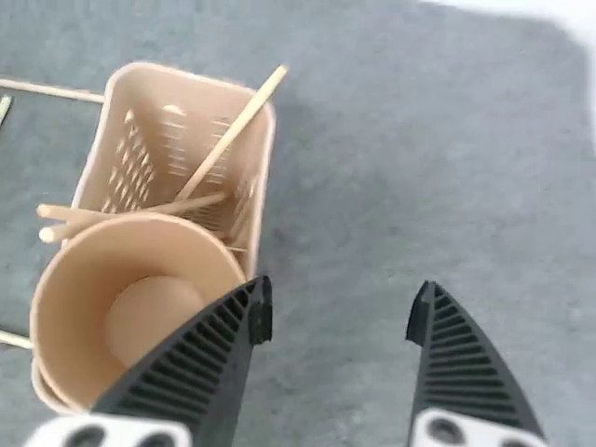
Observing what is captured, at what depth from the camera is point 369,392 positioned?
344 millimetres

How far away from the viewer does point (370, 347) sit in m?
0.351

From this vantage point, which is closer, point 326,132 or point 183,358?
point 183,358

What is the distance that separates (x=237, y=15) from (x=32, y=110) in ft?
0.657

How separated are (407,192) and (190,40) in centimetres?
24.4

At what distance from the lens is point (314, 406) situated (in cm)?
33.2

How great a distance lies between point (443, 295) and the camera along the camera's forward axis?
0.390ft

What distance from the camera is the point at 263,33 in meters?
0.406

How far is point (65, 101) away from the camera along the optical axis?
1.174ft

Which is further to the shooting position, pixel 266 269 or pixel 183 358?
pixel 266 269

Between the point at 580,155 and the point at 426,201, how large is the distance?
0.191m

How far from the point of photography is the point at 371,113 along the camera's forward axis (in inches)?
15.90

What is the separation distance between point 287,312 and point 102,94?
0.244m

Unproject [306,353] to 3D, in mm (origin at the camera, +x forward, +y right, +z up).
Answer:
(339, 10, -107)

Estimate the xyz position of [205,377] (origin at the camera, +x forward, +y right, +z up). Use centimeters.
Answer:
(9.1, -1.9, -3.4)

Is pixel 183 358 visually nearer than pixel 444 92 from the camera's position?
Yes

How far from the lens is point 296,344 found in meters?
0.339

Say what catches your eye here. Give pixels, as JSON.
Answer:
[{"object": "basket", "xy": [178, 150]}, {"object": "stacked cups", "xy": [131, 318]}]
